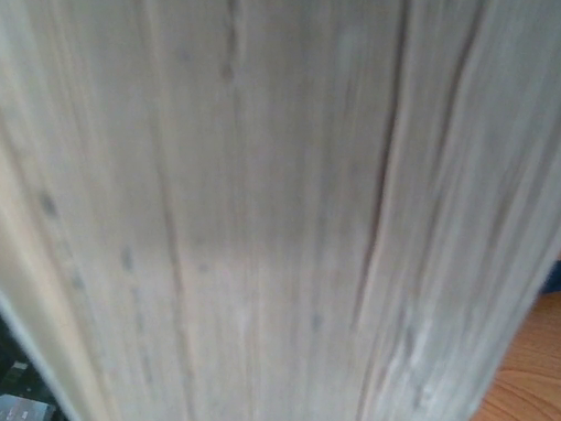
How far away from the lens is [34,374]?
0.781 feet

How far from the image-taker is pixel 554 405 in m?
0.26

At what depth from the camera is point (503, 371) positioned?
0.28m

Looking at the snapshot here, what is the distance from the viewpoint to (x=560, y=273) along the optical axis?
289mm

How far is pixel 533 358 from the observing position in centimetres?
27.6

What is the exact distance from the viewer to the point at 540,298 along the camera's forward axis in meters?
0.29

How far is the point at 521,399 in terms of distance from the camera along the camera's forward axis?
26.7 centimetres
